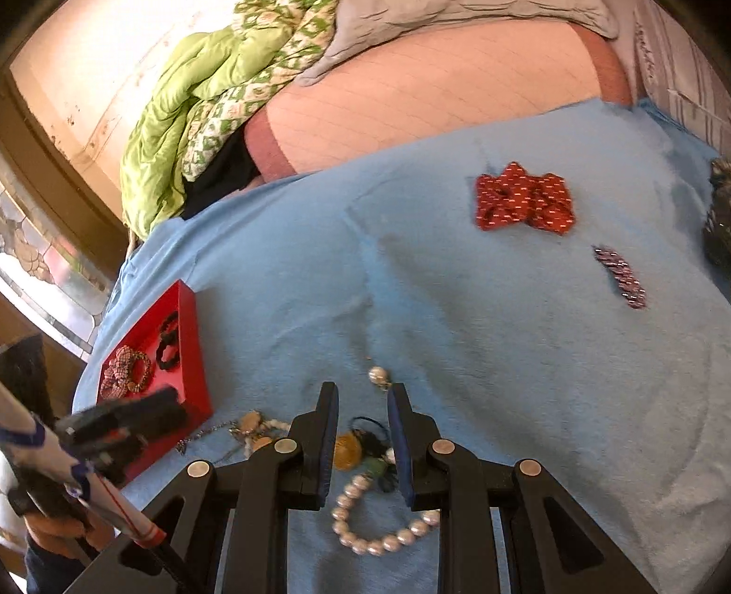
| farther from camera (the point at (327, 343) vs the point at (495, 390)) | The point at (327, 343). |
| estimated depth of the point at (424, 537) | 0.110 m. |
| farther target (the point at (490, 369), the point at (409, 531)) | The point at (490, 369). |
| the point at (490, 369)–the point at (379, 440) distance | 0.080 m. |
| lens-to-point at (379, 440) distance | 0.157 m. |
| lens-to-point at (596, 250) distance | 0.170 m. |
